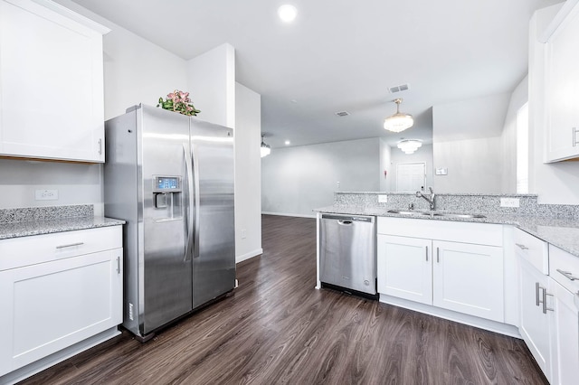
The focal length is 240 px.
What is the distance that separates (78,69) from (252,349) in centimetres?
248

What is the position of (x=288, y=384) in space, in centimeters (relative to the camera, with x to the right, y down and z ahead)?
(-1, 114, 142)

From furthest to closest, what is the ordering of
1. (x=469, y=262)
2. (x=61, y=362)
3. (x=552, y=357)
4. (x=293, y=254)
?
(x=293, y=254), (x=469, y=262), (x=61, y=362), (x=552, y=357)

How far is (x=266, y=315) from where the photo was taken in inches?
86.1

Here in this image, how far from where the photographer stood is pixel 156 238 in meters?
1.87

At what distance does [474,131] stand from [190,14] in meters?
4.81

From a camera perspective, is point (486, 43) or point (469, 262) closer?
point (469, 262)

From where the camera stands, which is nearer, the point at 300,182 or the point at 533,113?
the point at 533,113

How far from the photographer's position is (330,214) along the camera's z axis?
263 centimetres

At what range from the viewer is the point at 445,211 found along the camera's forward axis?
2.48m

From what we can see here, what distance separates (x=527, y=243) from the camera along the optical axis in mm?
1564

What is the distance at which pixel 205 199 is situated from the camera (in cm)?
225

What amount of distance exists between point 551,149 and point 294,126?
4.83 m

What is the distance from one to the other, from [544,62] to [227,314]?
347 centimetres

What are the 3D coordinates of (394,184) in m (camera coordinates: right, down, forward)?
(4.05, -0.30, 9.20)

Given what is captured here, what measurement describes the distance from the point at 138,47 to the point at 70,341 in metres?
2.69

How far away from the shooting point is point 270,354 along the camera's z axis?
168cm

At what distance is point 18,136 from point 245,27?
2001 mm

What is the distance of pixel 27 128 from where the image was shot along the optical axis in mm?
1610

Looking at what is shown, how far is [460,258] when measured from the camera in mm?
2002

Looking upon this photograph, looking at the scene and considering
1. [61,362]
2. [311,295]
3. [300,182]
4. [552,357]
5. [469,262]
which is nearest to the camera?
[552,357]

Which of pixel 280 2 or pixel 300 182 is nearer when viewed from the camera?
pixel 280 2

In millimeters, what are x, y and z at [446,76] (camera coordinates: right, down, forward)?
(2205, -1633, 3365)
